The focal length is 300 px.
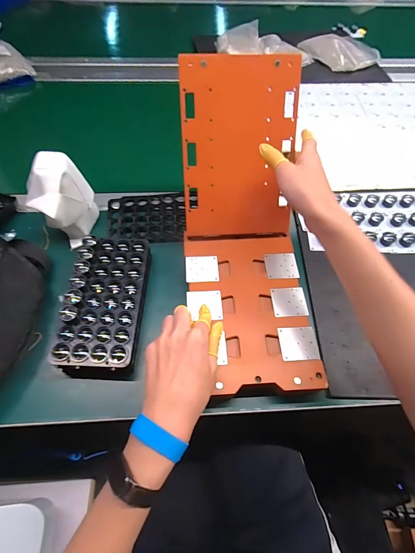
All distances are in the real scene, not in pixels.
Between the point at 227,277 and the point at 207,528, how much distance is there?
354mm

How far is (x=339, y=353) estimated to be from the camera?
0.415 m

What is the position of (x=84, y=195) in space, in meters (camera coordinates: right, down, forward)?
(-0.194, -0.128, 0.469)

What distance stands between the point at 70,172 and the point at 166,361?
0.316m

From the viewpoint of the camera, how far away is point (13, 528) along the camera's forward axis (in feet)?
1.287

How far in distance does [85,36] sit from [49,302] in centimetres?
115.3

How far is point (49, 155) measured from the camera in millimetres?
432

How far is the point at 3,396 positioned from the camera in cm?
36.4

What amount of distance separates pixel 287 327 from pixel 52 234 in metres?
0.415

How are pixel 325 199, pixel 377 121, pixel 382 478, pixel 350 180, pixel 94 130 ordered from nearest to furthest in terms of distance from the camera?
pixel 325 199 < pixel 350 180 < pixel 377 121 < pixel 382 478 < pixel 94 130

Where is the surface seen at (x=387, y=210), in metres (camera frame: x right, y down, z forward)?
(0.327, -0.120, 0.540)

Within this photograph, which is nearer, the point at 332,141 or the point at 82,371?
the point at 82,371

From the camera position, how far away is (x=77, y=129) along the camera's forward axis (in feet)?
2.908

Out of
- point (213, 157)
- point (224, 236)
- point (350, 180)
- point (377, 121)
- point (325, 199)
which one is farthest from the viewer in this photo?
point (377, 121)

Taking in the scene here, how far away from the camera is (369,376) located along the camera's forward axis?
0.401 metres

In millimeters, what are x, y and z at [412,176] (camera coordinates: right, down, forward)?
(416, -203, 604)

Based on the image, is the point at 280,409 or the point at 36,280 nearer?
the point at 280,409

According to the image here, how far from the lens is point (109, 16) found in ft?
3.524

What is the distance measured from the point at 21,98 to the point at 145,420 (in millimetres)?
872

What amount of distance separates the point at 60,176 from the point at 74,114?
567 mm

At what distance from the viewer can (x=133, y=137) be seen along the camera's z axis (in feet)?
3.121

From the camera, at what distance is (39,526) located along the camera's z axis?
0.411m

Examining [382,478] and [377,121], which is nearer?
[377,121]
